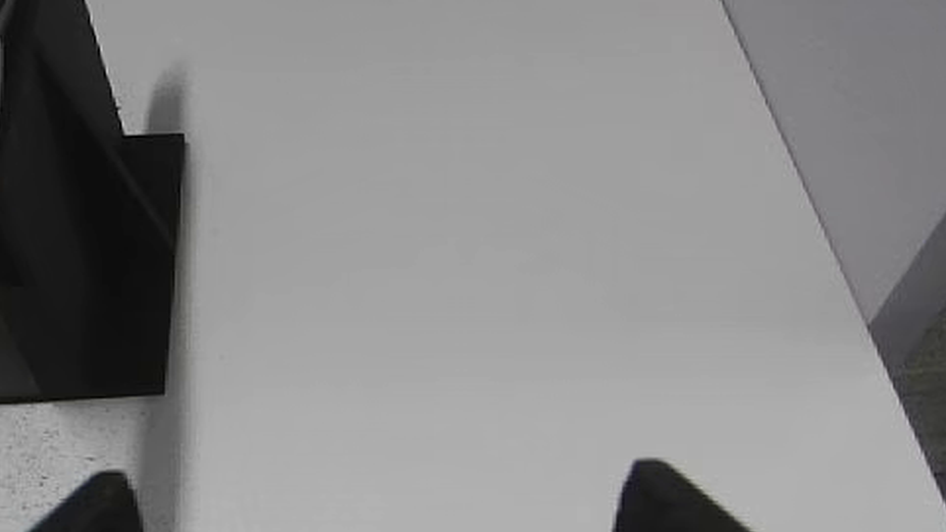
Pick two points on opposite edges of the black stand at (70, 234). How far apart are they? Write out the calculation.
Real size ~ 16.5 cm
Edges: (58, 399), (87, 12)
Size in the image = sqrt((87 - 58)**2 + (399 - 12)**2) = 388 px
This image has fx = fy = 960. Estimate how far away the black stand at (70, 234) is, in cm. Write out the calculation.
Distance from the camera = focal length * real size / size in the image = 960 * 16.5 / 388 = 40.8 cm
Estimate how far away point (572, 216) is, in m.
0.46
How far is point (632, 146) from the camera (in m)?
0.48
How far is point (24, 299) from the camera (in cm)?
34.6
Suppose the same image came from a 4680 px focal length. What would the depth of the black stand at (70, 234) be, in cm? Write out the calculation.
Distance from the camera = focal length * real size / size in the image = 4680 * 16.5 / 388 = 199.0 cm
